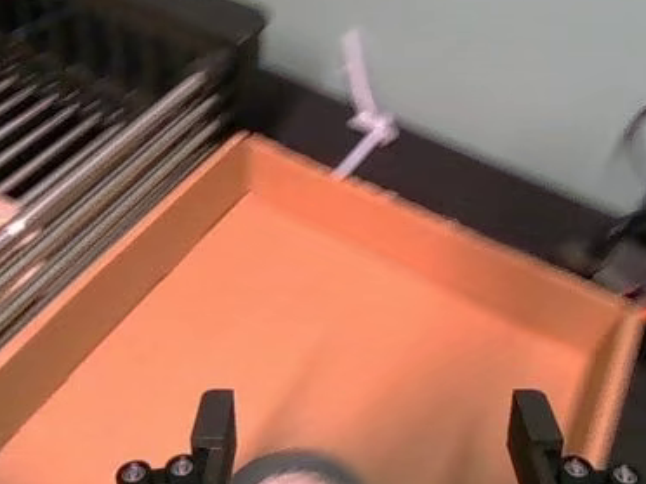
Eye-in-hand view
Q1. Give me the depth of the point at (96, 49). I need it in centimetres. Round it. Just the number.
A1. 38

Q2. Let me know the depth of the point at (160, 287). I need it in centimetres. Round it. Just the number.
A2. 32

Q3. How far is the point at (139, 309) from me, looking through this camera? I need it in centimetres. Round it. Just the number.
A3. 31

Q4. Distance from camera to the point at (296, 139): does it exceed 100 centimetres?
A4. no

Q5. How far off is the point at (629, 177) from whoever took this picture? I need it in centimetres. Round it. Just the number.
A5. 36

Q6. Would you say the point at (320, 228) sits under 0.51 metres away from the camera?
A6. yes

